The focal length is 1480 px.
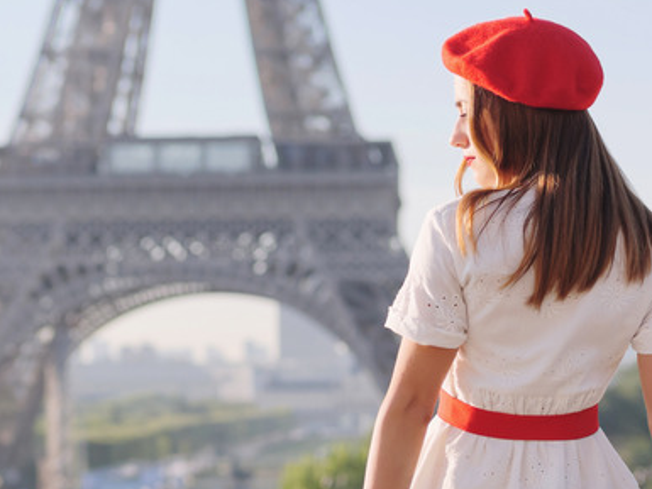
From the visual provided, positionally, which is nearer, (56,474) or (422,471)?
(422,471)

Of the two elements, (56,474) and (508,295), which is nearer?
(508,295)

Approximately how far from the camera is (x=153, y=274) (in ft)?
92.3

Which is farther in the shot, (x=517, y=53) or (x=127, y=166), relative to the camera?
(x=127, y=166)

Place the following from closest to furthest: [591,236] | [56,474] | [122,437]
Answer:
[591,236] < [56,474] < [122,437]

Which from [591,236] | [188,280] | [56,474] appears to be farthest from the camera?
[56,474]

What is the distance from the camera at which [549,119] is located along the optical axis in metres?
3.10

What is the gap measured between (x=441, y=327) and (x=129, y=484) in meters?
64.1

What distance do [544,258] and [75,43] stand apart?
27.1 metres

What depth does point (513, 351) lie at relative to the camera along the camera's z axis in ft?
10.1

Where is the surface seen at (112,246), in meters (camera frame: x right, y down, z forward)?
(-4.12, 0.03, 28.39)

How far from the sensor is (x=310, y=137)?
2820 cm

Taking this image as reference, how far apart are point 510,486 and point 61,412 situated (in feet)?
108

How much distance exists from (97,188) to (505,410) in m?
25.7

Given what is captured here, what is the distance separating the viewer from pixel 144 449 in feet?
254

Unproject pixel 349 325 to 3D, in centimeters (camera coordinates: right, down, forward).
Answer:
(43, 149, 2711)

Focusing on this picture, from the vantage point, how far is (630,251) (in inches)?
120

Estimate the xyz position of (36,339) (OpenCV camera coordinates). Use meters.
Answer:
(-6.72, 2.20, 34.07)

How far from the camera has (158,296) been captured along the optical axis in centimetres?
3159

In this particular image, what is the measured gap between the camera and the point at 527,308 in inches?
119

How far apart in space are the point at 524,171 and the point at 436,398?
0.52m

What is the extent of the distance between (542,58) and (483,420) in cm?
77

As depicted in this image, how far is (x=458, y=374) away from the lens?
3163 millimetres
